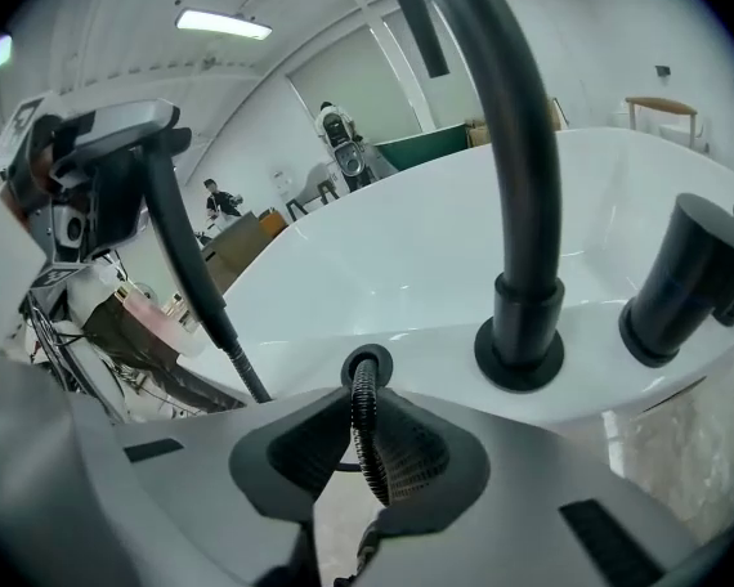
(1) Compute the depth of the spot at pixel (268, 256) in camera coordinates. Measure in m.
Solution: 0.702
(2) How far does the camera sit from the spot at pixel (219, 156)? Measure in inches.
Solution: 129.7
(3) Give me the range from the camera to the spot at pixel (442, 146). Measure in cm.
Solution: 206.8
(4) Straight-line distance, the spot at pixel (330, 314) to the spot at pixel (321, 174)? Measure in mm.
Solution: 1332
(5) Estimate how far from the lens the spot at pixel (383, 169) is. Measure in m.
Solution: 3.004
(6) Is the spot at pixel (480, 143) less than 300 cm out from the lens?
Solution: Yep
